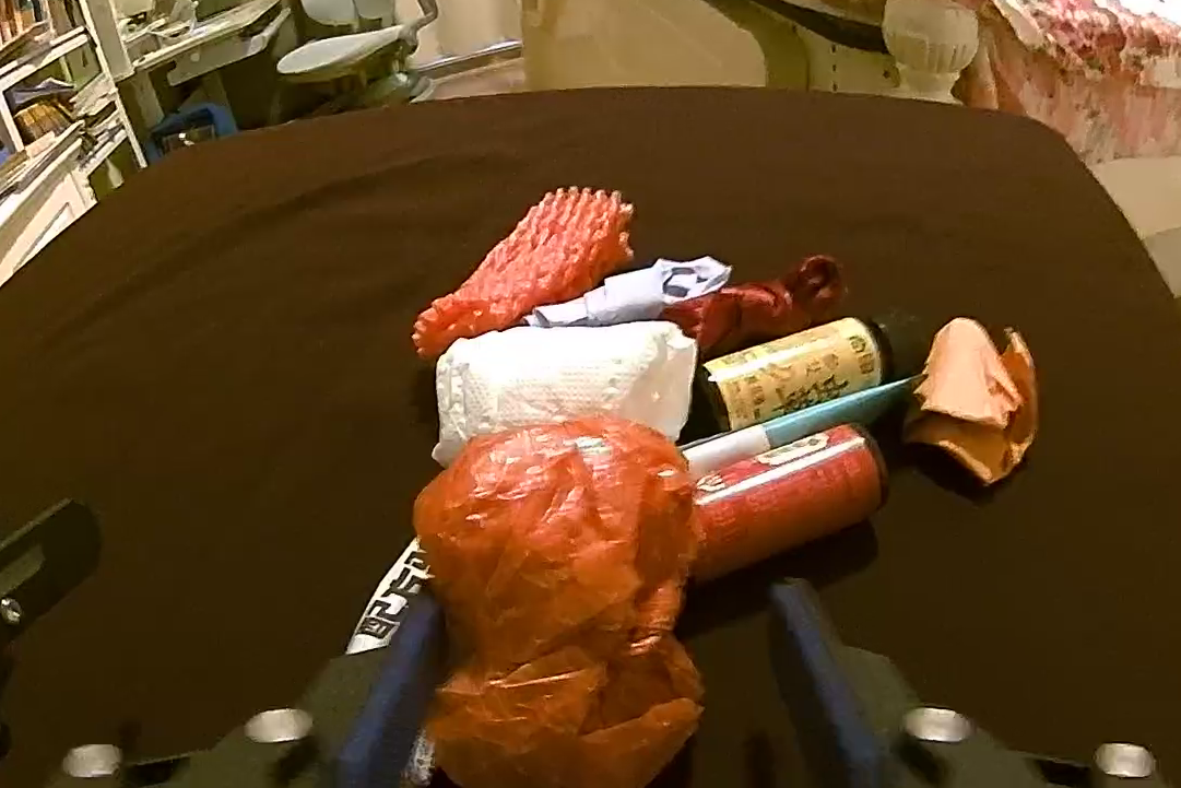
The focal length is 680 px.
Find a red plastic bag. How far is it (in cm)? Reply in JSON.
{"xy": [557, 538], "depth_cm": 10.3}
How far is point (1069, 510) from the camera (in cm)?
15.1
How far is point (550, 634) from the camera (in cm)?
10.0
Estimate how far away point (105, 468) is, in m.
0.209
